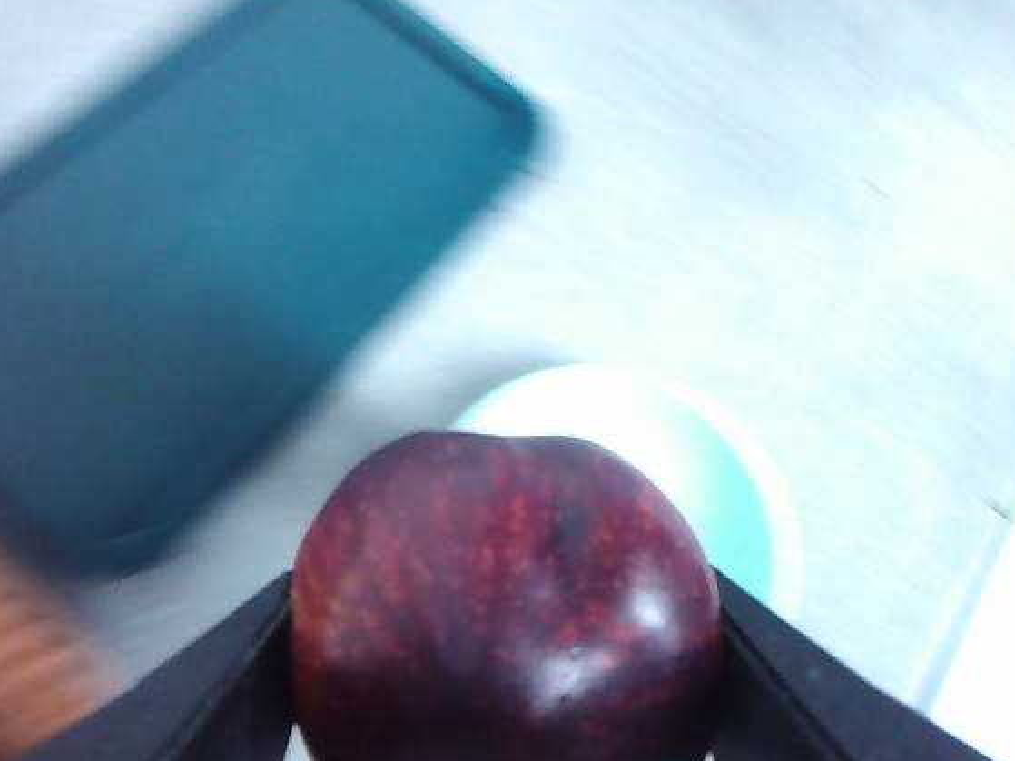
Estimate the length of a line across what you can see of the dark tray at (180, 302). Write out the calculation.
Physical span ≈ 15.9 cm
Edges: (70, 122), (326, 383)
Span in pixels = √((326 - 70)² + (383 - 122)²) = 366 px
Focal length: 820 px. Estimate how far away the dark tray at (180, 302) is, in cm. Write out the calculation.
Depth = focal length · physical span / span in pixels = 820 · 15.9 / 366 = 35.6 cm
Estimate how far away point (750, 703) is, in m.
0.092
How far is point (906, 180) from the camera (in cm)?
40.7
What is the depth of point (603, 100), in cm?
39.7
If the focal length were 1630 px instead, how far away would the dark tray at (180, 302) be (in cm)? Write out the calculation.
Depth = focal length · physical span / span in pixels = 1630 · 15.9 / 366 = 70.8 cm
